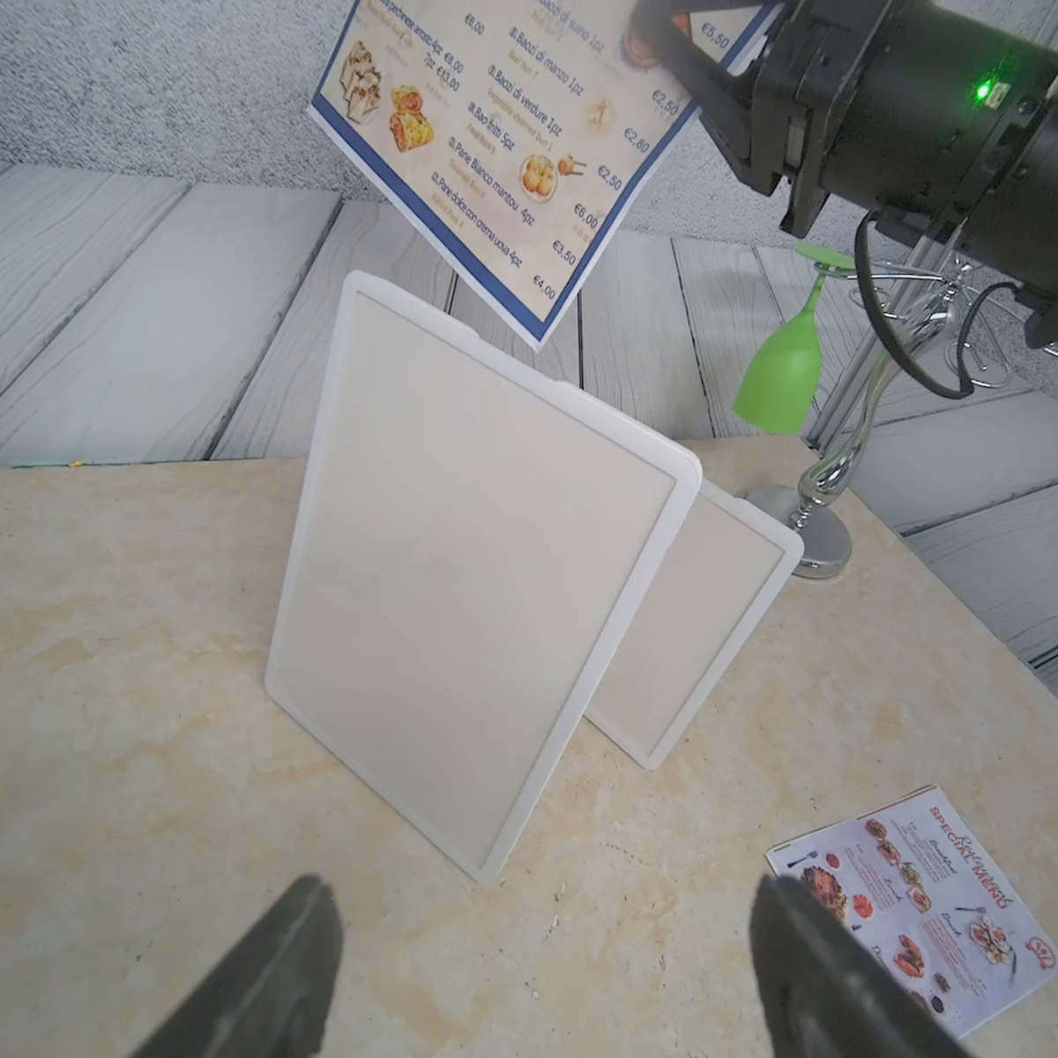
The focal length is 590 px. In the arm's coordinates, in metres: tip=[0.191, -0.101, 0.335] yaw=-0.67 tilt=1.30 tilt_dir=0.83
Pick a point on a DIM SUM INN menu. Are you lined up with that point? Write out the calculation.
DIM SUM INN menu: pixel (510, 112)
Spot straight below the gripper: below the image
Error right in the image ≈ -0.019 m
Error up in the image ≈ 0.276 m
Image right, in the arm's axes = (cos(yaw), sin(yaw)) = (cos(-0.67), sin(-0.67)) = (0.784, -0.621)
Image up, in the arm's axes = (-sin(yaw), cos(yaw)) = (0.621, 0.784)
Move = error right × image right + error up × image up = -0.019 × (0.784, -0.621) + 0.276 × (0.621, 0.784) = (0.157, 0.228) m
New position = tip + move = (0.191, -0.101) + (0.157, 0.228) = (0.348, 0.127) m
Length of the move = √(0.157² + 0.228²) = 0.277 m
Lined up (within 0.02 m)? 0.277 ≥ 0.02, so no
